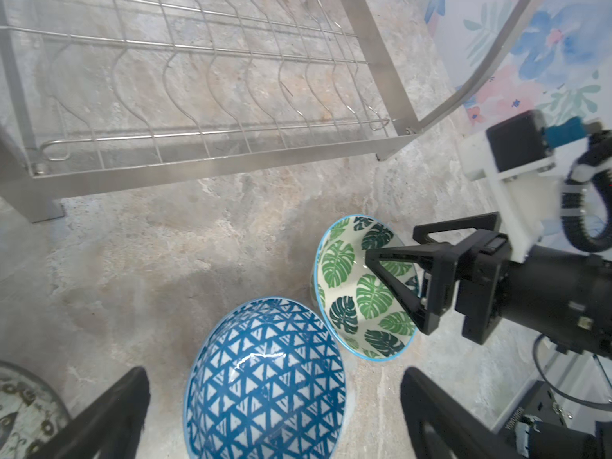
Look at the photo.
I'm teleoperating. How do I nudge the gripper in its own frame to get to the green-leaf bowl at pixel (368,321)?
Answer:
The gripper should go 96 mm to the right, 112 mm down and 140 mm forward.
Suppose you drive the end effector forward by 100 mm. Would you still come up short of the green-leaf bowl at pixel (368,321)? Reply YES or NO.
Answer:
YES
